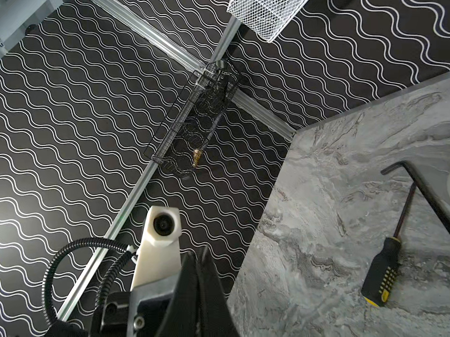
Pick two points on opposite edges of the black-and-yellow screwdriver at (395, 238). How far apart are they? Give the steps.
Physical size ~ 18.9 cm
Edges: (370, 304), (416, 185)
Apparent size = sqrt((416 - 370)**2 + (304 - 185)**2) = 128 px
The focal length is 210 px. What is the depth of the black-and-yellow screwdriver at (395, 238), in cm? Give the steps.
Depth = focal length * physical size / apparent size = 210 * 18.9 / 128 = 31.0 cm
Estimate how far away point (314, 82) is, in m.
0.614
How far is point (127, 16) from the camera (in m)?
0.760
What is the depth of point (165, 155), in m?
0.712
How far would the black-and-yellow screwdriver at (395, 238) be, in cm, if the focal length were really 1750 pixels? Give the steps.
Depth = focal length * physical size / apparent size = 1750 * 18.9 / 128 = 258.4 cm
